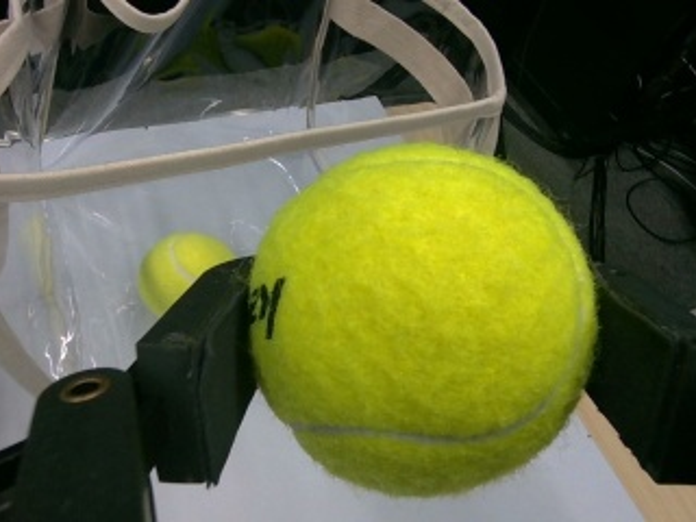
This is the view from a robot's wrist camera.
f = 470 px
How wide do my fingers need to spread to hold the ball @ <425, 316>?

roughly 6.0 centimeters

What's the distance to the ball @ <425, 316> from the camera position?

roughly 7.1 centimeters

